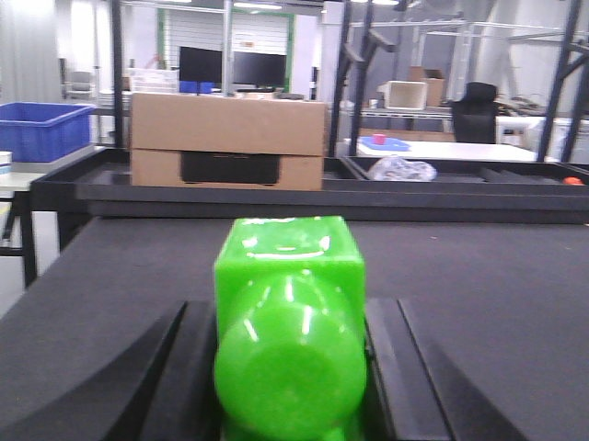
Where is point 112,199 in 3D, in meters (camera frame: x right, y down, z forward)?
(-0.389, -0.002, 1.045)

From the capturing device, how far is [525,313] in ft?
2.429

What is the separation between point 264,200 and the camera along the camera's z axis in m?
1.086

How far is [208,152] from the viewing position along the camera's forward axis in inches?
42.17

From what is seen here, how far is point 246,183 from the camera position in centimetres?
109.8

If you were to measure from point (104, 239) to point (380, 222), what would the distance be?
0.644 m

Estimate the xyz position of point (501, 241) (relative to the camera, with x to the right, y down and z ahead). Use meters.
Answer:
(0.502, 0.093, 1.055)

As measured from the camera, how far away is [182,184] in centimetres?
108.0

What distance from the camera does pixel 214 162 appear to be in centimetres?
107.7

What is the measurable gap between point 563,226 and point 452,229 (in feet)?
1.061

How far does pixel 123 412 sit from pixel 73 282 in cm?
77.1

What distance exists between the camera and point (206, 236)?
3.227 ft

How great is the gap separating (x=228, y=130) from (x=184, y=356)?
3.272 ft

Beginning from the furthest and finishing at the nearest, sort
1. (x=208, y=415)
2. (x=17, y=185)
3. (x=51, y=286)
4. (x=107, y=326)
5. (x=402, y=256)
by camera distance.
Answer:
(x=17, y=185)
(x=402, y=256)
(x=51, y=286)
(x=107, y=326)
(x=208, y=415)

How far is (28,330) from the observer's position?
0.629m

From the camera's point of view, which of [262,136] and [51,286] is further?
[262,136]

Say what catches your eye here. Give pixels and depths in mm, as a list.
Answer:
- blue bin (42, 133): 1530 mm
- shallow blue tray (386, 144): 2530 mm
- crumpled plastic bag (400, 169): 1888 mm
- white table (461, 150): 2578 mm
- black trough (478, 187): 1443 mm
- green block (286, 358): 82 mm

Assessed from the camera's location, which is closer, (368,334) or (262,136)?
(368,334)
